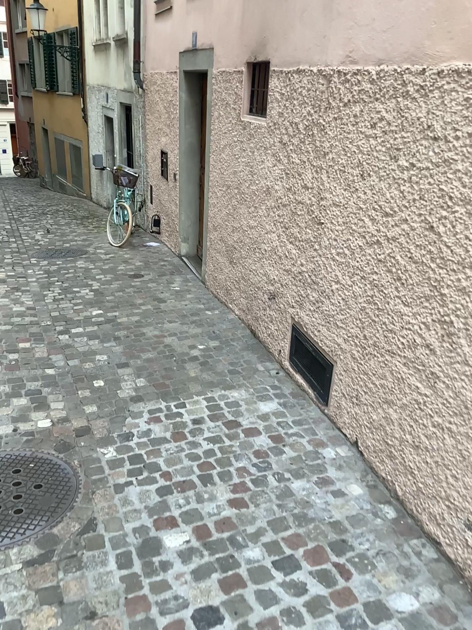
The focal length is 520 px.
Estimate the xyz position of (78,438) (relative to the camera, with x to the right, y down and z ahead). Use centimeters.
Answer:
(-83, 69, 278)

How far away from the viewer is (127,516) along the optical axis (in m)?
2.21

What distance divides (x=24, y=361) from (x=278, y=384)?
1770 mm

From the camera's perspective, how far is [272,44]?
3.48 m

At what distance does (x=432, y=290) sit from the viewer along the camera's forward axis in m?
2.05

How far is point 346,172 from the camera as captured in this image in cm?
266

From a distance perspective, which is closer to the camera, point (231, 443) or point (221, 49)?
point (231, 443)

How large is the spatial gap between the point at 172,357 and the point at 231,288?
3.63ft

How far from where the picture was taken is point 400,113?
7.19 feet

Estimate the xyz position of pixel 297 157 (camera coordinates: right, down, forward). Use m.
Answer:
(0.38, -0.92, 3.20)

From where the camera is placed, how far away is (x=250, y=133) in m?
3.95

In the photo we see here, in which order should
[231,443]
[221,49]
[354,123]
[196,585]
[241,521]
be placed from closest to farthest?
[196,585]
[241,521]
[354,123]
[231,443]
[221,49]

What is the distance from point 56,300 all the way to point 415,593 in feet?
13.1

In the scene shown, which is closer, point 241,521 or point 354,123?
point 241,521

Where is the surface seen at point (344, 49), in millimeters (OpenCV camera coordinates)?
(545, -1292, 2605)

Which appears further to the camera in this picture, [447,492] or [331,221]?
[331,221]

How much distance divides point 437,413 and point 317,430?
96 cm

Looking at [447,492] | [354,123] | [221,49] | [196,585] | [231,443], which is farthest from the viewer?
[221,49]

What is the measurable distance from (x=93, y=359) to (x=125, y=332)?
0.55m

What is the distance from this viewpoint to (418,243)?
2127 millimetres

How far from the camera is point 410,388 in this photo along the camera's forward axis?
2.23 m

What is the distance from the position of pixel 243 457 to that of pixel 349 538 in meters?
0.69

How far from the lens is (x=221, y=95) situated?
439 centimetres
